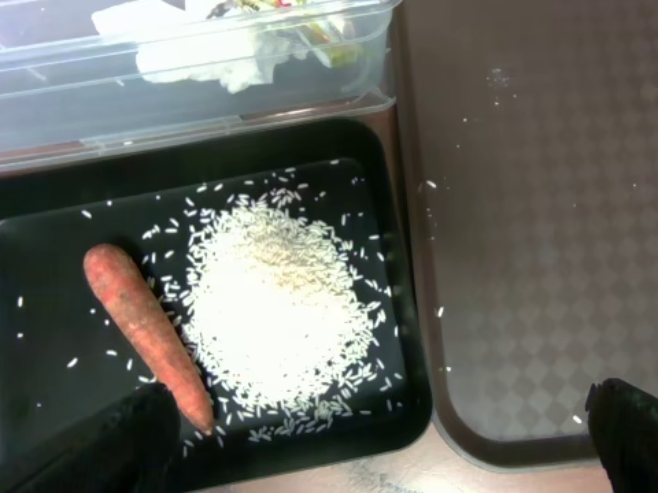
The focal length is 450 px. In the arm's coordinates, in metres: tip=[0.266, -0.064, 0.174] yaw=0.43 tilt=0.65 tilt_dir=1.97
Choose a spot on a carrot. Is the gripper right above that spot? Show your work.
Carrot: at (122, 292)
Spot straight below the gripper: (370, 360)
Offset right in the picture: about -0.143 m
Offset up in the picture: about 0.037 m
Picture right, in the arm's axes = (cos(yaw), sin(yaw)) = (cos(0.43), sin(0.43)) = (0.909, 0.417)
Picture up, in the arm's axes = (-sin(yaw), cos(yaw)) = (-0.417, 0.909)
Move = offset right * picture right + offset up * picture up = -0.143 * (0.909, 0.417) + 0.037 * (-0.417, 0.909) = (-0.145, -0.026) m
New position = tip + move = (0.266, -0.064) + (-0.145, -0.026) = (0.121, -0.090) m
Length of the move = sqrt((-0.145)^2 + (-0.026)^2) = 0.147 m
Lined up (within 0.02 m)? 0.147 >= 0.02, so no
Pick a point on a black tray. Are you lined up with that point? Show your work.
Black tray: at (40, 241)
Spot straight below the gripper: (370, 360)
Offset right in the picture: about -0.213 m
Offset up in the picture: about 0.071 m
Picture right, in the arm's axes = (cos(yaw), sin(yaw)) = (cos(0.43), sin(0.43)) = (0.909, 0.417)
Picture up, in the arm's axes = (-sin(yaw), cos(yaw)) = (-0.417, 0.909)
Move = offset right * picture right + offset up * picture up = -0.213 * (0.909, 0.417) + 0.071 * (-0.417, 0.909) = (-0.223, -0.024) m
New position = tip + move = (0.266, -0.064) + (-0.223, -0.024) = (0.043, -0.088) m
Length of the move = sqrt((-0.223)^2 + (-0.024)^2) = 0.224 m
Lined up (within 0.02 m)? 0.224 >= 0.02, so no
